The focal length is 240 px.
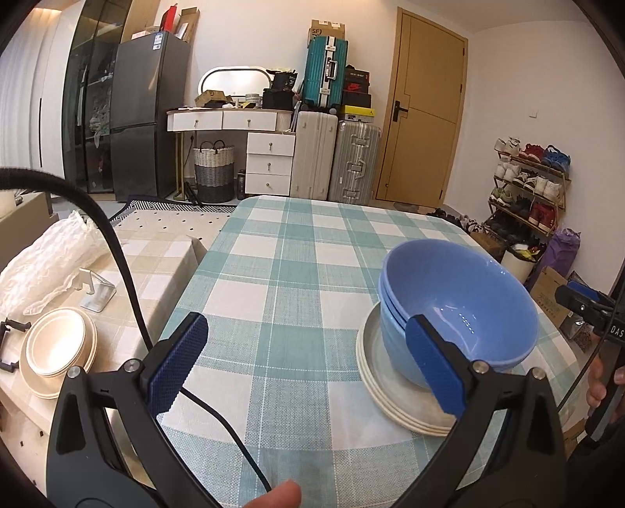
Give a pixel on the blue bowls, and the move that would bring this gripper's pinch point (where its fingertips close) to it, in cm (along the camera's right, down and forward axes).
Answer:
(457,308), offset (20.8, 5.4, 14.1)

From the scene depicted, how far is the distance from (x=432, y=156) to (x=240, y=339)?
3364 mm

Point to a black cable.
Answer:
(218,415)

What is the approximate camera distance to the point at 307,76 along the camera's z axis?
181.0 cm

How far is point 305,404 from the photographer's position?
8.45 inches

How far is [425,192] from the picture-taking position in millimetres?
2997

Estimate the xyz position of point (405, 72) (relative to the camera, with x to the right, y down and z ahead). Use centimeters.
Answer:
(124.7, -214.8, 222.6)

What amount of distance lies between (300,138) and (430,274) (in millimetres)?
1946

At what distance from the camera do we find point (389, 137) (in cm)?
262.0

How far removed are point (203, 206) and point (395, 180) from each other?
7.631 feet

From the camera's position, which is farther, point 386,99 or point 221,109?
point 386,99

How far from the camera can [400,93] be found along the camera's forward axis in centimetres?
236.3

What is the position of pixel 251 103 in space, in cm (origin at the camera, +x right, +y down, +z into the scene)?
(-50.9, -131.0, 190.7)

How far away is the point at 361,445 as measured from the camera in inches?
6.74

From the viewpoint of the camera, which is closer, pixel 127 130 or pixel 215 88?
pixel 127 130

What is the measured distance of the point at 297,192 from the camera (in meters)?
2.183

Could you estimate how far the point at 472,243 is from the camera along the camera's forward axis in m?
0.694

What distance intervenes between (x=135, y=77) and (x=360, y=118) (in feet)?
7.365

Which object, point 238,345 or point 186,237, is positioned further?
point 186,237
